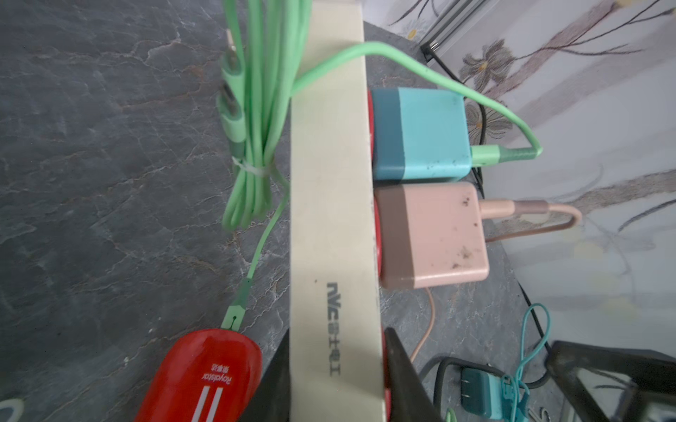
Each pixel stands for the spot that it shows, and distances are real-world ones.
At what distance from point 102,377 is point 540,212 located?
0.770 feet

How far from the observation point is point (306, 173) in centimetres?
7.3

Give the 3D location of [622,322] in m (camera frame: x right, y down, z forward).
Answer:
(0.474, 0.182, 0.400)

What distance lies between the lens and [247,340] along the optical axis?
0.14 metres

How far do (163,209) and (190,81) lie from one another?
0.11 meters

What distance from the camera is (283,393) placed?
0.07 meters

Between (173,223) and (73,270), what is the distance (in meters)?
0.05

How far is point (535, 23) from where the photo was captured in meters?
0.41

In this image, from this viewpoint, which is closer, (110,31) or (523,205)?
(523,205)

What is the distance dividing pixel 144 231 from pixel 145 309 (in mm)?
45

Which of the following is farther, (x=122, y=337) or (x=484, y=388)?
(x=484, y=388)

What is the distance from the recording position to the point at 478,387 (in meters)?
0.27

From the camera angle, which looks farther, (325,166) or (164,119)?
(164,119)

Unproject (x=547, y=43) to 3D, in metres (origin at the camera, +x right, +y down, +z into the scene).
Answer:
(0.349, -0.266, 0.404)

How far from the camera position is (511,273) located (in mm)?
460

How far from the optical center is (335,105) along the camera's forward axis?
0.254 feet

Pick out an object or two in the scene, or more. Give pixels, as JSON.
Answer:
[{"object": "green cable", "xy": [240, 307]}]

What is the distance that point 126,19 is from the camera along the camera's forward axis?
184 millimetres
